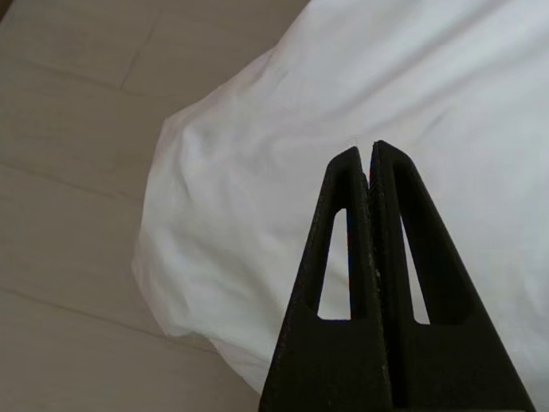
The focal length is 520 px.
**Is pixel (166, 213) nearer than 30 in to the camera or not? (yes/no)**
yes

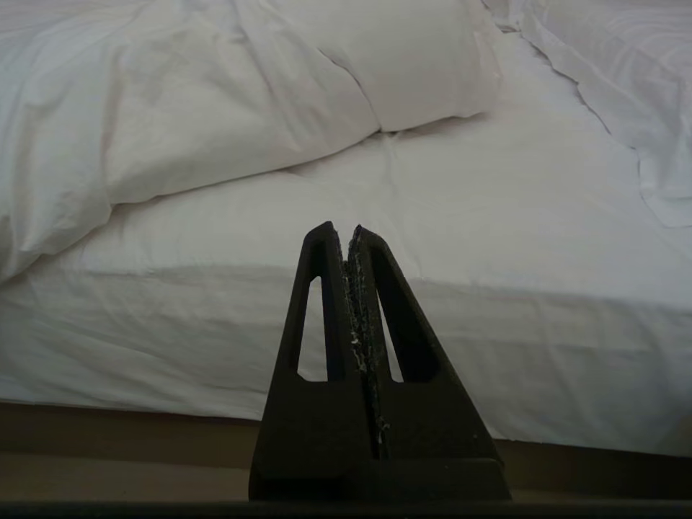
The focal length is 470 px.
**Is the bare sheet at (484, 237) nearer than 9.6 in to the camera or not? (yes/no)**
no

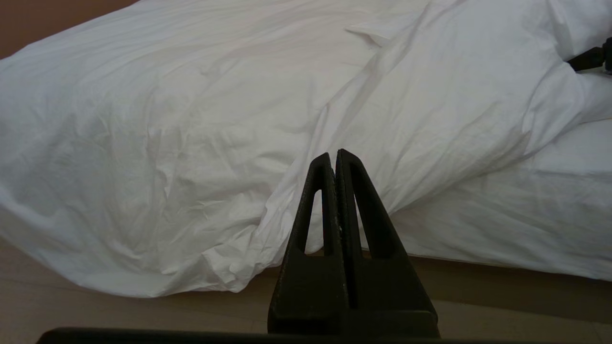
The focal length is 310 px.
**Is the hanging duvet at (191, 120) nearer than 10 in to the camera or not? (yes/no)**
no

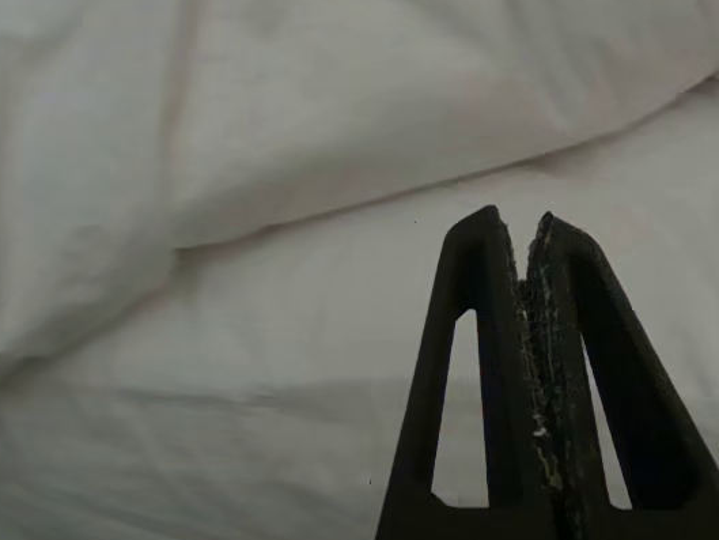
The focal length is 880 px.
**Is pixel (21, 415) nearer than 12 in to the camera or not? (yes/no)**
no

